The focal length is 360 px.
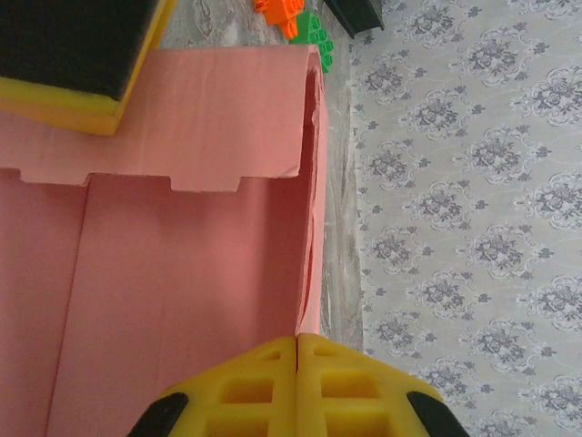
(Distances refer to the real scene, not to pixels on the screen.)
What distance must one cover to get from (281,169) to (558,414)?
0.513m

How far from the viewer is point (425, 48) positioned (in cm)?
45.3

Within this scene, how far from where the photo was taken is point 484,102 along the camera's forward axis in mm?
428

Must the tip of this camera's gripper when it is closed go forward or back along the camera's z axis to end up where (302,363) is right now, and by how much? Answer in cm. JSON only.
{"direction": "back", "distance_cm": 1.8}

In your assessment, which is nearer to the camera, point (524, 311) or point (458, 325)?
point (524, 311)

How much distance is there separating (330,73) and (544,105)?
0.247m

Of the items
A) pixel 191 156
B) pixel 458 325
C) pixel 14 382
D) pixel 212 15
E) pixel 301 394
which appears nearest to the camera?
pixel 301 394

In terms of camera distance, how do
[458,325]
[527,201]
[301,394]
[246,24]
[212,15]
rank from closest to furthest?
[301,394] < [212,15] < [246,24] < [527,201] < [458,325]

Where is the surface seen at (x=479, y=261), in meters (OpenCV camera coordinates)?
(0.234, 0.053, 0.441)

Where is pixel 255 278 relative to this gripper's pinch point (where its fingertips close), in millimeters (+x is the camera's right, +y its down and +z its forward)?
(-15, -13, 39)

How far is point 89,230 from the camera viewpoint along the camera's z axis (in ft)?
0.458

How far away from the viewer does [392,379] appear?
68 mm

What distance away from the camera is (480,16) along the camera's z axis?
42.4cm

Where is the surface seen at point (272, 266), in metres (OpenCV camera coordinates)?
(-0.007, 0.018, 0.132)

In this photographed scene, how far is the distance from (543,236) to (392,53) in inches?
11.63

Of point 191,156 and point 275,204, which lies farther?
point 275,204

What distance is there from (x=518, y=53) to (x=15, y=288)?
0.508 metres

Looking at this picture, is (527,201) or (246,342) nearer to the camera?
(246,342)

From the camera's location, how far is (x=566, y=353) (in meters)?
0.405

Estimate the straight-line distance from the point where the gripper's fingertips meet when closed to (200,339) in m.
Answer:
0.053

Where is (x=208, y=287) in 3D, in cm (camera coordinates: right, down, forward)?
(-3.2, 2.6, 13.4)

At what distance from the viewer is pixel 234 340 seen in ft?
0.426

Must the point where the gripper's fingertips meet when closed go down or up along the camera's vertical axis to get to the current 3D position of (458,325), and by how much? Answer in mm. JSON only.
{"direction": "down", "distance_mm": 102}

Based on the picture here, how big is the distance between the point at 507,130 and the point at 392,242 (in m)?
0.195

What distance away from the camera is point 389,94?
1.566ft

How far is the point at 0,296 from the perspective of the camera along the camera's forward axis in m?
0.118

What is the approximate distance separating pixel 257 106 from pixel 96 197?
0.089 m
